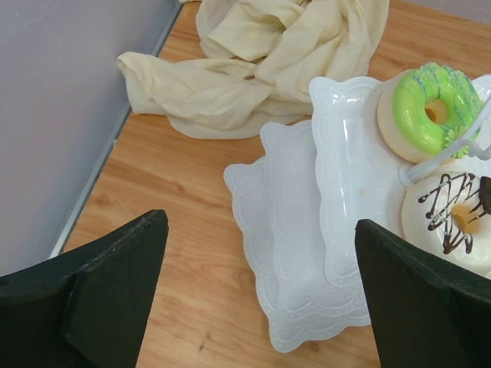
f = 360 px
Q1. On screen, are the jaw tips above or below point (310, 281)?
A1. above

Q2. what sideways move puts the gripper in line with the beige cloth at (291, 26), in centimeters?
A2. right: 3.3 centimeters

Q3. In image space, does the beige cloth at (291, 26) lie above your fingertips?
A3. yes

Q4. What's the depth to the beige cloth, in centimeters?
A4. 48.3 centimeters

